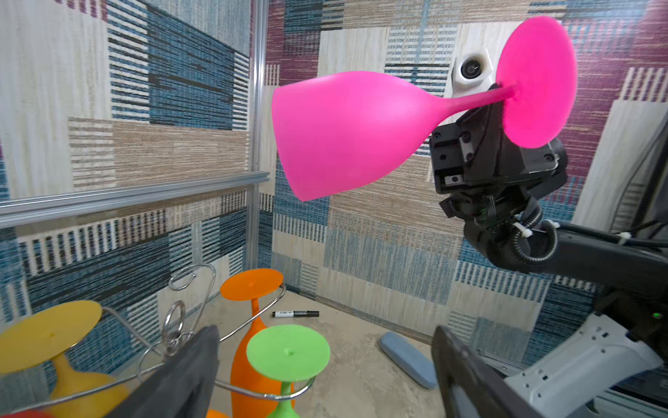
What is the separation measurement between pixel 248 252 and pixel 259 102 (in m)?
0.516

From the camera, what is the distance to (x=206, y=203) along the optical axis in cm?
70.0

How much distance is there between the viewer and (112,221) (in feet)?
1.574

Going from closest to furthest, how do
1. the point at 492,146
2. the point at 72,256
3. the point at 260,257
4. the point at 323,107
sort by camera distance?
the point at 323,107 < the point at 492,146 < the point at 72,256 < the point at 260,257

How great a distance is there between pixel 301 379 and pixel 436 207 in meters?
0.598

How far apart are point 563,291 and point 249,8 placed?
1123 mm

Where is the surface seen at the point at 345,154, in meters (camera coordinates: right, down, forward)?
(0.007, -0.035, 0.165)

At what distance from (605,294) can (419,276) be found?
390 mm

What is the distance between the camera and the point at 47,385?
428 millimetres

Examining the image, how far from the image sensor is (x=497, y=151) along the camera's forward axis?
0.784 ft

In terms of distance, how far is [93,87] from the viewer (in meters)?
0.397

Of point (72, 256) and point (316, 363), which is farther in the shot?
point (72, 256)

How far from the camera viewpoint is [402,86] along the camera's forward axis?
16.6 cm

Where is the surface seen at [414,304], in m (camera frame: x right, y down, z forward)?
(0.249, 0.278, 0.774)

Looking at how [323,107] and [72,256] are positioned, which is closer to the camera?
[323,107]

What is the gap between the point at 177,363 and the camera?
2.79 inches

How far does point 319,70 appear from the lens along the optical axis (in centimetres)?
71.2

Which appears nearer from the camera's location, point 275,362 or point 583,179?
point 275,362

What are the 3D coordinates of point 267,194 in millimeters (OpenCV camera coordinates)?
(-246, -52, 871)

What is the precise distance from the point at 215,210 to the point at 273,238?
0.778 feet

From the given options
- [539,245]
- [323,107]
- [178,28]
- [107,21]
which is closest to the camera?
[323,107]

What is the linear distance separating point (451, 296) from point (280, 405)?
2.116 ft

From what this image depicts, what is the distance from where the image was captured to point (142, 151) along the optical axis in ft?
1.638
